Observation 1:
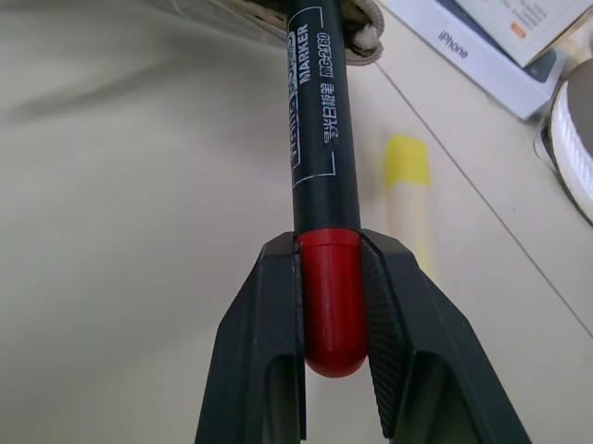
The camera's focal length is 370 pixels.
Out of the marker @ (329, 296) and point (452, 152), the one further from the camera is point (452, 152).
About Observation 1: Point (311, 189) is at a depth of 9.3 centimeters.
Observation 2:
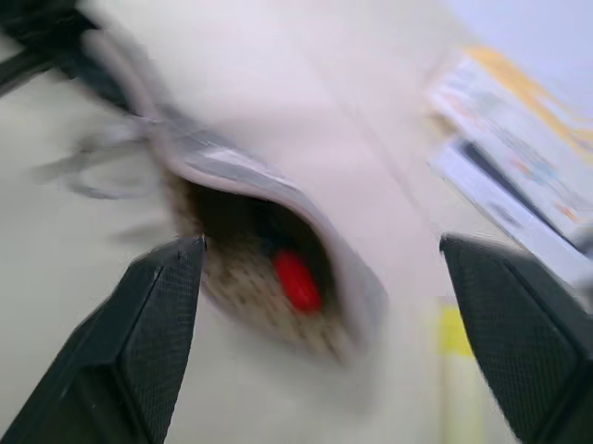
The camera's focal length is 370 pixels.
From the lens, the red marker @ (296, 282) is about 20.1 centimeters away.
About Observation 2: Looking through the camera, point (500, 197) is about 34.4 centimeters away.
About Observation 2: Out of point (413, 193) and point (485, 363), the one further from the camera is point (413, 193).
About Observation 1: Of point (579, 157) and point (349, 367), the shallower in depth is point (349, 367).
